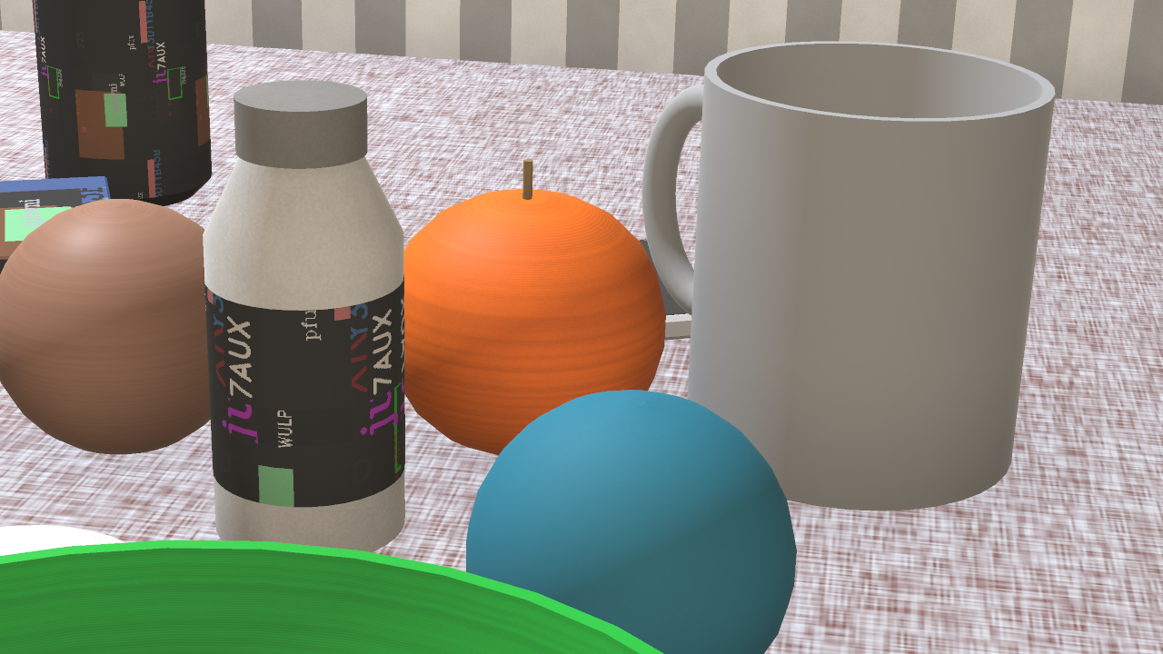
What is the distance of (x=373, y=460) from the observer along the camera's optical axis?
444 mm

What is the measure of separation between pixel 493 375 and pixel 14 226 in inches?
7.97

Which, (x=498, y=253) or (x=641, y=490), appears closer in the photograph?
(x=641, y=490)

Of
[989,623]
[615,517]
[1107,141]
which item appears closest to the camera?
[615,517]

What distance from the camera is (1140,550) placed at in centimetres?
46.4

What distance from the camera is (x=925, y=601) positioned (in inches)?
17.18

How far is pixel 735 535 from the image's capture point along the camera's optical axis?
0.36 metres

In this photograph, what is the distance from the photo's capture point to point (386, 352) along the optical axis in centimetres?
43.8

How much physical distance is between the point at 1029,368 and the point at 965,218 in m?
0.13

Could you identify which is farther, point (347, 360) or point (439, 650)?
point (347, 360)

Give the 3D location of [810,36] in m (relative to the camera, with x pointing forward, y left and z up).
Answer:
(0.919, -0.111, 0.141)

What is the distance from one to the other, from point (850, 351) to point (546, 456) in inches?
5.04

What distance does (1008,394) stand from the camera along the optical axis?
49.0 centimetres

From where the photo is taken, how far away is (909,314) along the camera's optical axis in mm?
462

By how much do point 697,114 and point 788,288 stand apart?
84 mm

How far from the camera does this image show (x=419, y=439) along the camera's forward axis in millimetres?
514

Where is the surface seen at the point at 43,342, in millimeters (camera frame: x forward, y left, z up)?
(463, 132, -4)
